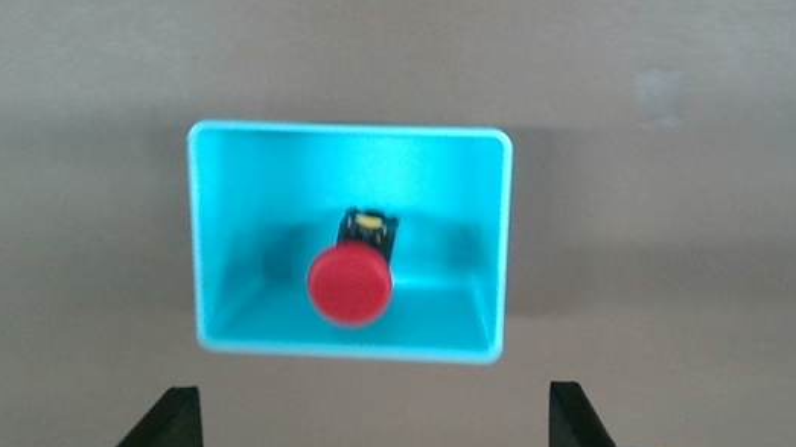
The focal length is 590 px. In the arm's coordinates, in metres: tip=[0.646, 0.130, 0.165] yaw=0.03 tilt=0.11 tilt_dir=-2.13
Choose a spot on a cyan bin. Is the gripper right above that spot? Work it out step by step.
Cyan bin: pixel (230, 262)
Where the gripper would land: (416, 230)
Error right in the image ~ -0.092 m
Error up in the image ~ -0.005 m
Image right, in the arm's axes = (cos(yaw), sin(yaw)) = (cos(0.03), sin(0.03)) = (1.000, 0.030)
Image up, in the arm's axes = (-sin(yaw), cos(yaw)) = (-0.030, 1.000)
Move = error right * image right + error up * image up = -0.092 * (1.000, 0.030) + (-0.005) * (-0.030, 1.000) = (-0.092, -0.008) m
Target = tip + move = (0.646, 0.130) + (-0.092, -0.008) = (0.554, 0.122) m
Distance to move = sqrt((-0.092)**2 + (-0.008)**2) = 0.092 m
Lined up (within 0.02 m)? 0.092 >= 0.02, so no
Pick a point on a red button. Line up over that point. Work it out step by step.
Red button: pixel (347, 283)
Where the gripper would land: (416, 230)
Error right in the image ~ -0.025 m
Error up in the image ~ -0.002 m
Image right, in the arm's axes = (cos(yaw), sin(yaw)) = (cos(0.03), sin(0.03)) = (1.000, 0.030)
Image up, in the arm's axes = (-sin(yaw), cos(yaw)) = (-0.030, 1.000)
Move = error right * image right + error up * image up = -0.025 * (1.000, 0.030) + (-0.002) * (-0.030, 1.000) = (-0.025, -0.003) m
Target = tip + move = (0.646, 0.130) + (-0.025, -0.003) = (0.621, 0.127) m
Distance to move = sqrt((-0.025)**2 + (-0.003)**2) = 0.025 m
Lined up already (within 0.02 m)? 0.025 >= 0.02, so no
